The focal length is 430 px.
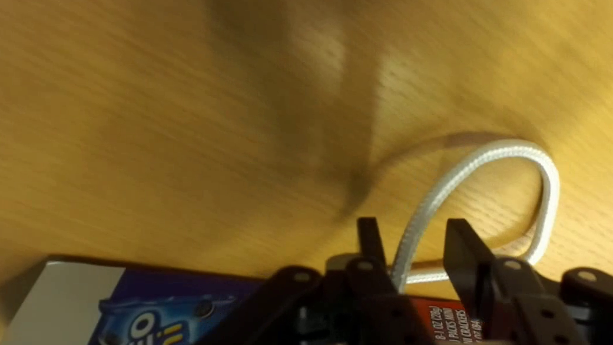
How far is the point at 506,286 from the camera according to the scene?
0.111 m

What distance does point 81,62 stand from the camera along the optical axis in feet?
0.537

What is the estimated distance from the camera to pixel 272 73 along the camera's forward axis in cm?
15.9

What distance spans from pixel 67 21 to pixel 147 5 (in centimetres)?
3.0

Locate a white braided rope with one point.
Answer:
[506,148]

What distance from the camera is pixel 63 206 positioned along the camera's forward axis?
8.45 inches

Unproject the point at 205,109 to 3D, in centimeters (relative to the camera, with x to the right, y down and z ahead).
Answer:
(-3.9, -2.4, 17.2)

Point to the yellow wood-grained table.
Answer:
(132, 168)

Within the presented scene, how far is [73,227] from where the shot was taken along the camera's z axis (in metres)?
0.224

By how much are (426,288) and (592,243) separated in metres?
0.086

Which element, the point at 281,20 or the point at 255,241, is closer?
the point at 281,20

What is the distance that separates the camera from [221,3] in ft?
0.475

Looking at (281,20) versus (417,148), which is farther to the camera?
(417,148)

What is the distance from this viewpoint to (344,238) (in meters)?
0.213

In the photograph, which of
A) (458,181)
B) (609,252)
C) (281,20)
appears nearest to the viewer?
(281,20)

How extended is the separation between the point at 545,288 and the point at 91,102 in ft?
0.566

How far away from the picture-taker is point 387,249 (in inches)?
8.46

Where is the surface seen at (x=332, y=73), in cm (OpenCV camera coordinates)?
(0.9, -3.6, 15.7)

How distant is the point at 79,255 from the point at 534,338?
0.746ft
